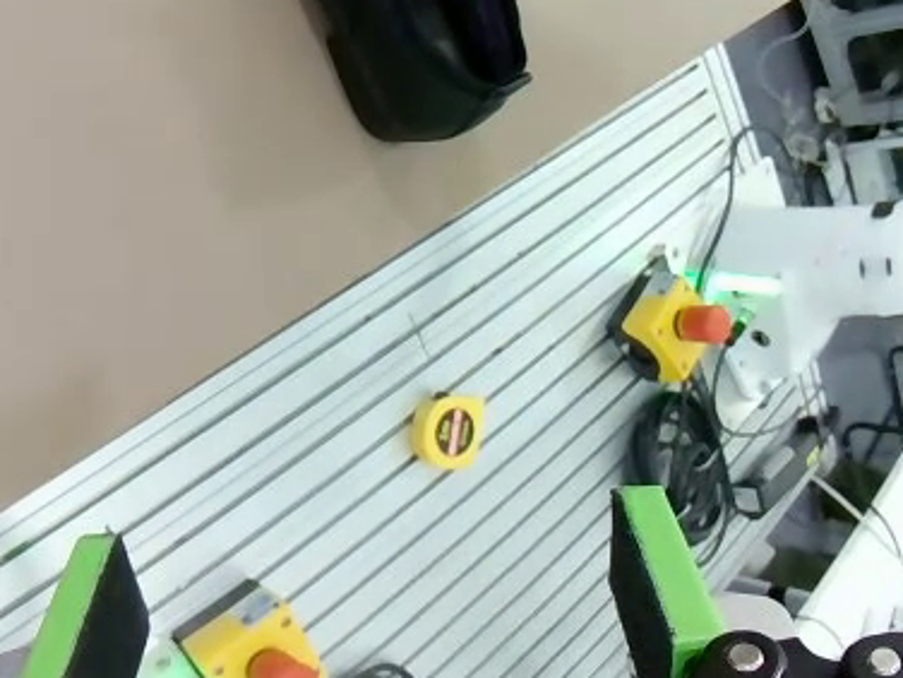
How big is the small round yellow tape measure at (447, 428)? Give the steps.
True span ≈ 5.7 cm
Edge pixels: (444, 467), (451, 395)
Apparent span = √((451 − 444)² + (467 − 395)²) = 72 px
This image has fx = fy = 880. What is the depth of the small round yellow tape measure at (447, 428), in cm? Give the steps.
Depth = focal length × true span / apparent span = 880 × 5.7 / 72 = 69.7 cm
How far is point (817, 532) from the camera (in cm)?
238.1
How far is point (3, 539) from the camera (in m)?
0.524
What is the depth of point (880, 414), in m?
2.841
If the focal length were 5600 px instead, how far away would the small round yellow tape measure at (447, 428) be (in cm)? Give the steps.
Depth = focal length × true span / apparent span = 5600 × 5.7 / 72 = 443.3 cm
